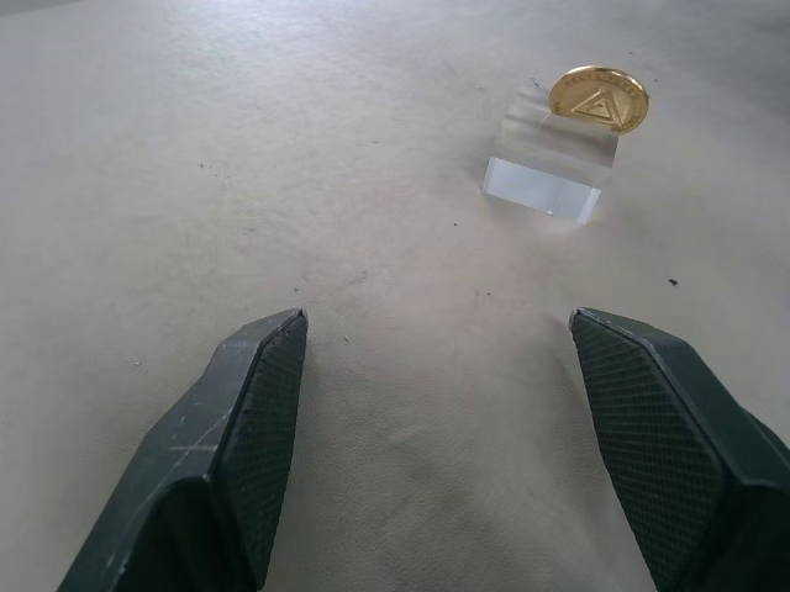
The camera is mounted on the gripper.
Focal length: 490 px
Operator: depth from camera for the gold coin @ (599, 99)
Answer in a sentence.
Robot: The z-distance from the camera to the gold coin @ (599, 99) is 0.125 meters.
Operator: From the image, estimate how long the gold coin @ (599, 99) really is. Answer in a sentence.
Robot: At its longest, the gold coin @ (599, 99) measures roughly 0.024 meters.
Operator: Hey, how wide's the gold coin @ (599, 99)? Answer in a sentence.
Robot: In reality, the gold coin @ (599, 99) is 0.014 meters wide.
